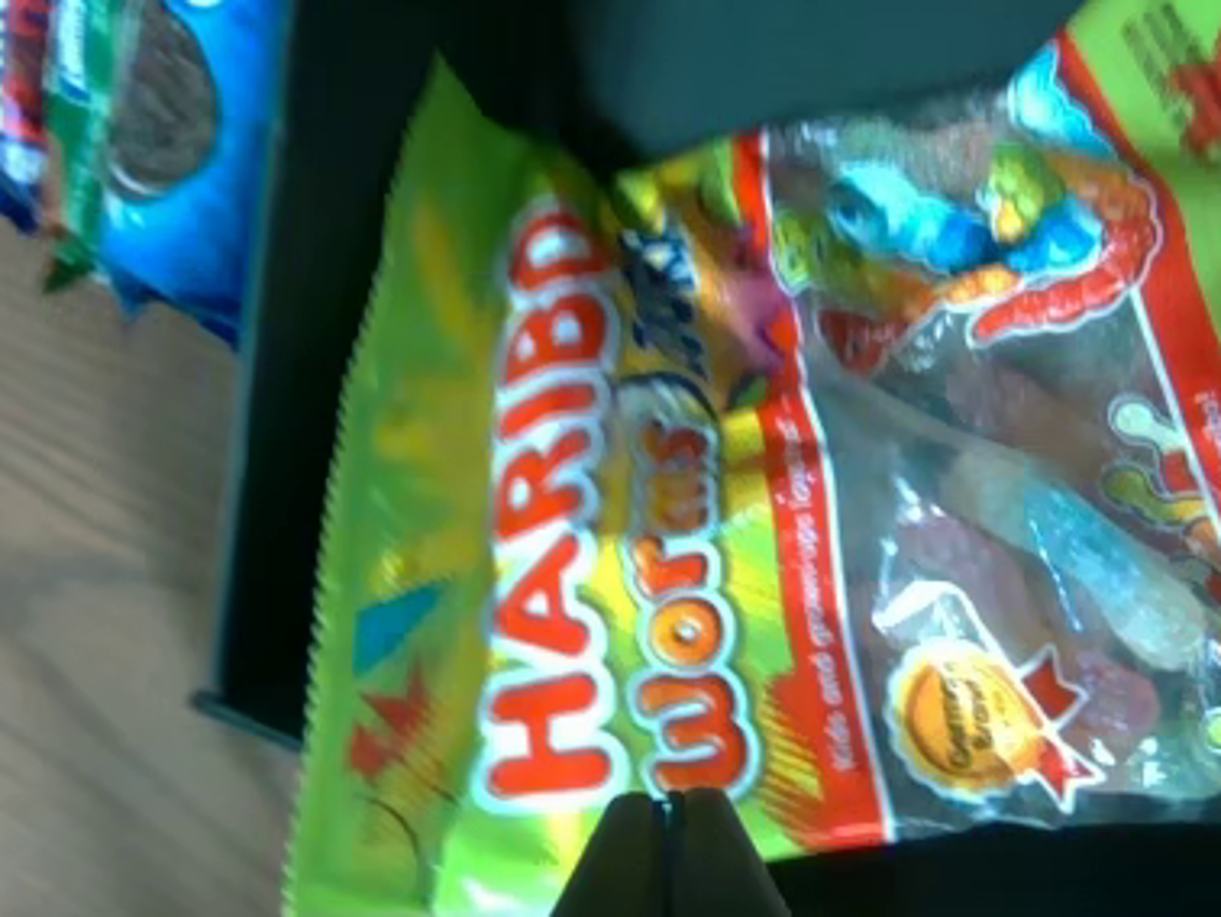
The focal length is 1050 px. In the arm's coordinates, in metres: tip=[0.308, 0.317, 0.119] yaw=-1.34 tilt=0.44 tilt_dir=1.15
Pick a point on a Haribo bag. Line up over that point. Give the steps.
Haribo bag: pixel (909, 505)
Where the gripper would land: (818, 645)
Error right in the image: about 0.011 m
Error up in the image: about 0.021 m
Image right, in the arm's axes = (cos(yaw), sin(yaw)) = (cos(-1.34), sin(-1.34)) = (0.229, -0.973)
Image up, in the arm's axes = (-sin(yaw), cos(yaw)) = (0.973, 0.229)
Move = error right * image right + error up * image up = 0.011 * (0.229, -0.973) + 0.021 * (0.973, 0.229) = (0.023, -0.006) m
Goal = tip + move = (0.308, 0.317) + (0.023, -0.006) = (0.331, 0.311) m
Distance to move = sqrt(0.023^2 + (-0.006)^2) = 0.024 m
Lined up already (within 0.02 m)? 0.024 >= 0.02, so no
